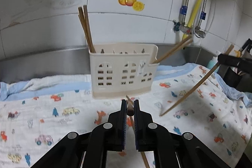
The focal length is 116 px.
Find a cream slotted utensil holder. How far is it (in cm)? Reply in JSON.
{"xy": [121, 72], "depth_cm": 29.6}
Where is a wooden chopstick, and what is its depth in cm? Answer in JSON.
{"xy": [130, 111], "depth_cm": 12.1}
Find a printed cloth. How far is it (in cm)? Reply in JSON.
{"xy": [41, 121], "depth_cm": 21.4}
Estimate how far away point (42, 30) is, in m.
0.27
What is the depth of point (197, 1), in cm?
38.5
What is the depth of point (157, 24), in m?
0.43
